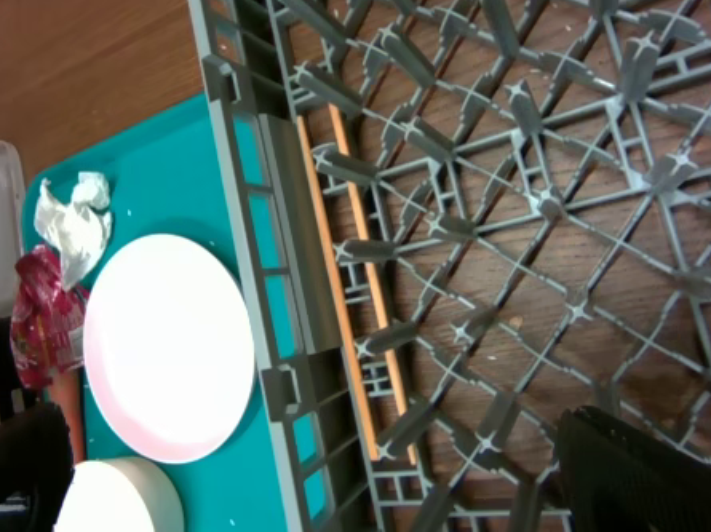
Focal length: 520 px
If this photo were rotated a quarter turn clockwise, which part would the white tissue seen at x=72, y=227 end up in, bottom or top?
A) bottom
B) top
B

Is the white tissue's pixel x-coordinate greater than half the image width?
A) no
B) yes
A

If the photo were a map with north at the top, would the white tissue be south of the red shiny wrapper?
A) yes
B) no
B

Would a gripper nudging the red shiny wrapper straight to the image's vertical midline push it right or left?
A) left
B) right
B

